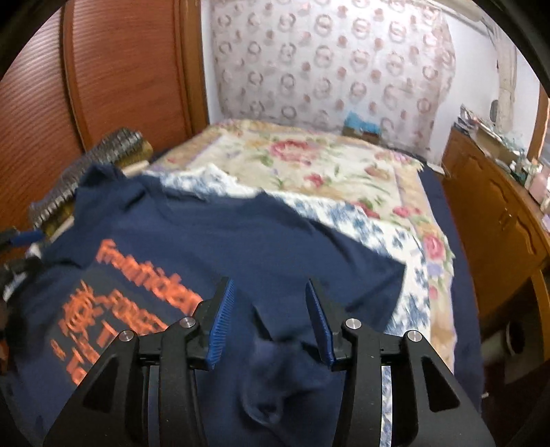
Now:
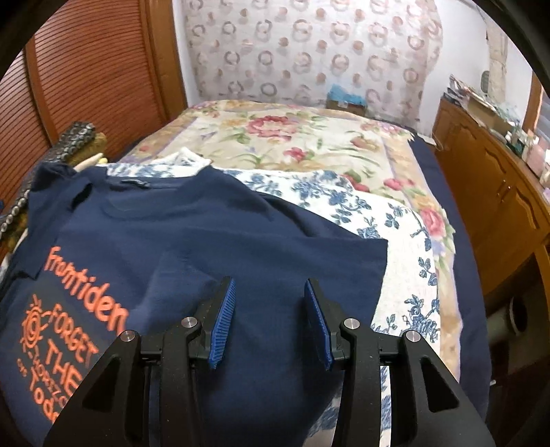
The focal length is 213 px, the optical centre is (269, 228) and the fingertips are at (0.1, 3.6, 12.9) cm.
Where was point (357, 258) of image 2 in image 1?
[374, 273]
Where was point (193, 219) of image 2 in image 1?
[251, 233]
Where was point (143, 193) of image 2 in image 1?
[203, 206]
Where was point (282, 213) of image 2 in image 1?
[323, 234]
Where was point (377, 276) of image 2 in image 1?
[387, 291]
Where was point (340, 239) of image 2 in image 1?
[363, 256]
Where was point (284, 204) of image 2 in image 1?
[323, 226]
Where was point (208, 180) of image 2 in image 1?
[264, 203]
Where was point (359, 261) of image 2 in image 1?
[375, 276]
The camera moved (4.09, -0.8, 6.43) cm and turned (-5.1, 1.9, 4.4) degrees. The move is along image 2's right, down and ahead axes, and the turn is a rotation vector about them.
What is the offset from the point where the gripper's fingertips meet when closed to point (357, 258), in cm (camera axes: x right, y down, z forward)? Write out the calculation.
Match in image 1: (374, 273)
Lens distortion: too large to triangulate
Estimated depth ≈ 14.6 cm
Right of the camera ≈ 6.5 cm
Down from the camera ≈ 2.2 cm
Offset = (right, down, depth) - fingertips = (6.5, 2.2, 14.6) - (0.1, 3.6, 12.9) = (6.4, -1.4, 1.7) cm
Between the fingers? no
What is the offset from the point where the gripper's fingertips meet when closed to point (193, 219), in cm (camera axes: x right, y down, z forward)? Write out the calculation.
Match in image 1: (251, 233)
Lens distortion: too large to triangulate
Estimated depth ≈ 18.0 cm
Right of the camera ≈ -6.7 cm
Down from the camera ≈ -0.7 cm
Offset = (right, down, depth) - fingertips = (-6.7, -0.7, 18.0) - (0.1, 3.6, 12.9) = (-6.8, -4.3, 5.1) cm
Between the fingers? no
